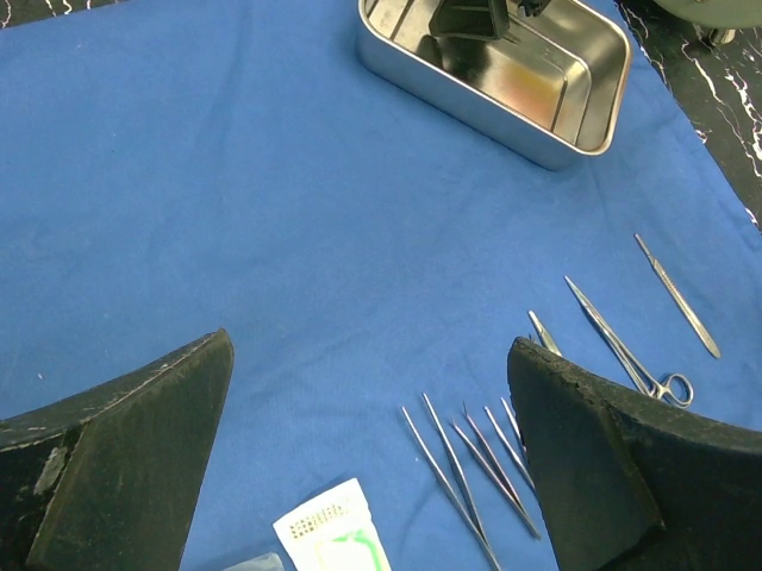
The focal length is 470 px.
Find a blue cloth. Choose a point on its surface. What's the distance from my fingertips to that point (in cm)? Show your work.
Where the fingertips would meet: at (366, 348), depth ≈ 14.9 cm
Blue cloth: at (210, 171), depth ≈ 33.6 cm
Ahead = object depth - fingertip depth = 33.6 - 14.9 = 18.7 cm
Right of the fingertips ≈ -11.5 cm
Down from the fingertips ≈ -10.3 cm
Distance = sqrt(ahead^2 + right^2 + down^2) = sqrt(18.7^2 + (-11.5)^2 + (-10.3)^2) = 24.2 cm
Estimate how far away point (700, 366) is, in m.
0.42
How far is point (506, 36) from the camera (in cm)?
44.6
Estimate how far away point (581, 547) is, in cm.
9.5
